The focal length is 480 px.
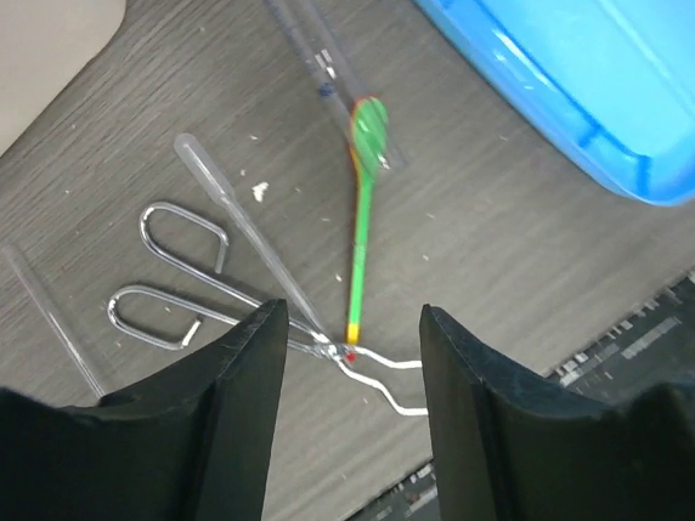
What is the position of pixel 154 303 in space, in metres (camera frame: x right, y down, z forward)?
(-0.105, 0.023, 0.261)

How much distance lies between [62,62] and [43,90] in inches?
0.63

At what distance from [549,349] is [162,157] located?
24.5cm

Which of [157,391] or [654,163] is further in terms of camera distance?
[654,163]

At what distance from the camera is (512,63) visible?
23.4 centimetres

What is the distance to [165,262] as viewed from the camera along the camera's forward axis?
0.256 meters

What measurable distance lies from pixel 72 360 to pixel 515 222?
0.258m

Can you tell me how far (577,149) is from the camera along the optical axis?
243 mm

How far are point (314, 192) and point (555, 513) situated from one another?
0.697 ft

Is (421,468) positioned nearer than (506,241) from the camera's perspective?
No

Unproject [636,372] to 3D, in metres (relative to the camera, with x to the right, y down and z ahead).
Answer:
(0.180, 0.070, 0.291)

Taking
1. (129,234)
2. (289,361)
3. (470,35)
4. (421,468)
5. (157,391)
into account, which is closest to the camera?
(157,391)

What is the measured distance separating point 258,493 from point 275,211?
0.540 ft

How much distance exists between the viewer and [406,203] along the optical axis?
257 millimetres

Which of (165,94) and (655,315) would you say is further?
(655,315)

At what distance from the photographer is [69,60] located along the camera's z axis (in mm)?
227

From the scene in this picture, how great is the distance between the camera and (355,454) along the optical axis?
0.292 metres

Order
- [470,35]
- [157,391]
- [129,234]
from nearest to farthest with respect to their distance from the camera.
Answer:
[157,391], [470,35], [129,234]

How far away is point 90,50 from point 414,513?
32.2 centimetres

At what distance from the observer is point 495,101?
248mm

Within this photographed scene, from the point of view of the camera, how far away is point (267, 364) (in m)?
0.119

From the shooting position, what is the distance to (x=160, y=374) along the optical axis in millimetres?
90

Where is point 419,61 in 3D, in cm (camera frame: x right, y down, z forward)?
(3.7, -10.2, 24.1)
